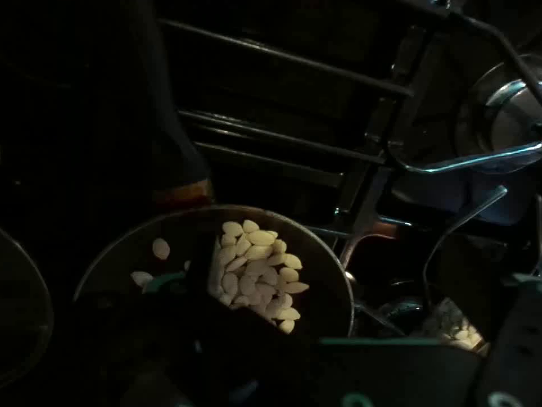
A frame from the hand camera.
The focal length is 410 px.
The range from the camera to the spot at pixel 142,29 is 7.8 inches.
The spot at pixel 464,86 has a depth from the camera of 13.2 inches.
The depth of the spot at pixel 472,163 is 13.9 inches.
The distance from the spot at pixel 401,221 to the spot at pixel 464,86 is 4.9 inches.
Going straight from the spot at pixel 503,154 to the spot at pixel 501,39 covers 3.5 inches.
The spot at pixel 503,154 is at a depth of 13.7 inches.
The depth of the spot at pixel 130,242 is 11.0 inches.
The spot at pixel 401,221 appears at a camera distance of 15.1 inches.
